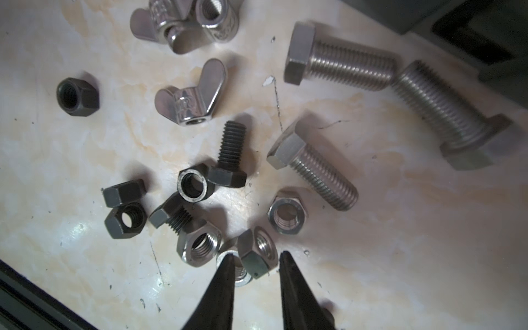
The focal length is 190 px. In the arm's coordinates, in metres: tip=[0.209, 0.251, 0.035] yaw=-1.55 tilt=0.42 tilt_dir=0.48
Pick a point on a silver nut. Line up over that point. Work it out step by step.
Silver nut: at (255, 245)
Where the gripper would land: (262, 258)
Gap right in the image: about -0.005 m
Gap up in the image: about 0.005 m
Image right, in the arm's axes = (cos(yaw), sin(yaw)) = (cos(-1.55), sin(-1.55)) = (0.021, -1.000)
Image up, in the arm's axes = (-sin(yaw), cos(yaw)) = (1.000, 0.021)
Move = gap right * image right + gap up * image up = -0.005 * (0.021, -1.000) + 0.005 * (1.000, 0.021) = (0.005, 0.005) m
New position = tip + move = (0.209, 0.251) + (0.005, 0.005) = (0.214, 0.256) m
Length of the move = sqrt(0.005^2 + 0.005^2) = 0.007 m
Lined up to begin with (within 0.02 m)? 0.007 < 0.02, so yes
